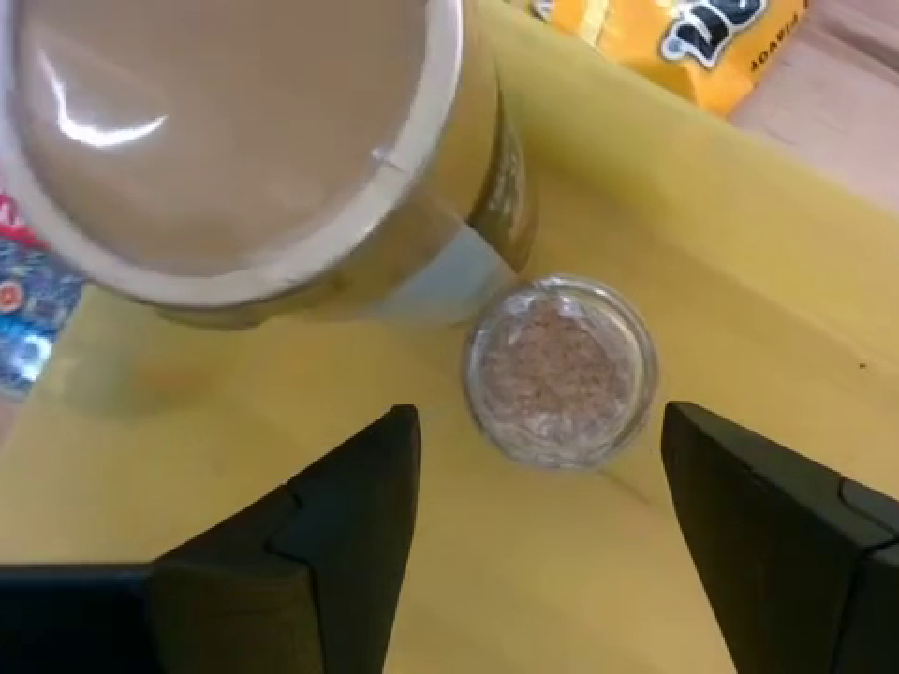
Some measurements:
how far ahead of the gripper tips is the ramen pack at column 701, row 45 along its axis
5.3 centimeters
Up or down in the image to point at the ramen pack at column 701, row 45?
Up
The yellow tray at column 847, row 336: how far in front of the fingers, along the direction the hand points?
5.5 centimeters
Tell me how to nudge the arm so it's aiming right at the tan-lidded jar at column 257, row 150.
Left by 3.7 centimeters; up by 5.1 centimeters
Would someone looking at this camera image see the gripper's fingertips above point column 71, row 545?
Yes
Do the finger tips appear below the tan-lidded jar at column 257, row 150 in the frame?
Yes
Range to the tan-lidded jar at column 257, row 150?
6.7 centimeters
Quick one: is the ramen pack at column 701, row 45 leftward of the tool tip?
No
